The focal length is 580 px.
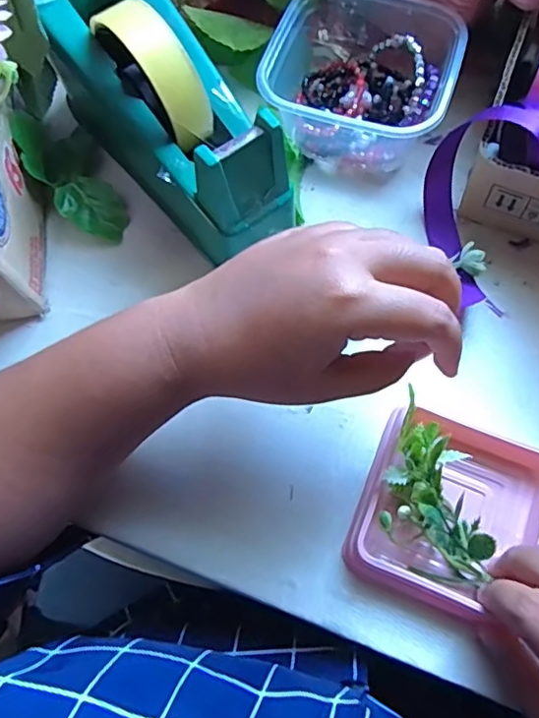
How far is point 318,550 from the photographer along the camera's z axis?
306 millimetres

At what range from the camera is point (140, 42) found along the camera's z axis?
294 millimetres

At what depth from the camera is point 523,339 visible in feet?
1.102

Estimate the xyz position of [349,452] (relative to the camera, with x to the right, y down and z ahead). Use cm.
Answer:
(4.5, 5.1, 32.3)

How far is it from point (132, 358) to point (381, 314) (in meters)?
0.110

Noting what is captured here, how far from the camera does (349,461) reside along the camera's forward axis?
32.1 cm

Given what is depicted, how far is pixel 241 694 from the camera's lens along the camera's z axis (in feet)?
0.836

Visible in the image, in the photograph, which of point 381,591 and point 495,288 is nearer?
point 381,591

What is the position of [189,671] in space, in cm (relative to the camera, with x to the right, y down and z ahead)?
(-3.3, 13.1, 25.9)

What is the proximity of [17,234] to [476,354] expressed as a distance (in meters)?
0.278

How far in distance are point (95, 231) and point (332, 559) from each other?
0.804 ft

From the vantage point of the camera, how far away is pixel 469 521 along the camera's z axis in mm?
304

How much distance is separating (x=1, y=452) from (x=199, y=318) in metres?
0.109

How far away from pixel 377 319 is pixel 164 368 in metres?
0.094

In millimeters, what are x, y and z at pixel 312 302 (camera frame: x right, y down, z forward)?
(17, -23, 229)

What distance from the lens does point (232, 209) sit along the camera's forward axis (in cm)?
31.1

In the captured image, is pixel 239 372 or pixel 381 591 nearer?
pixel 239 372

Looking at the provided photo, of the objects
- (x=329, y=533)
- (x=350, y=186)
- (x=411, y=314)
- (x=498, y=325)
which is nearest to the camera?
(x=411, y=314)

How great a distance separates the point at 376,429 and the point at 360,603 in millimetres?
88

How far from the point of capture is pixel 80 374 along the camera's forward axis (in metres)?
0.262

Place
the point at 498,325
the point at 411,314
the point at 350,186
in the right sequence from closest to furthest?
the point at 411,314
the point at 498,325
the point at 350,186

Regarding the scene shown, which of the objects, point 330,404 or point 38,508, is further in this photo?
point 330,404

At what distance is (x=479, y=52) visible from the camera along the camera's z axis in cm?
41.7
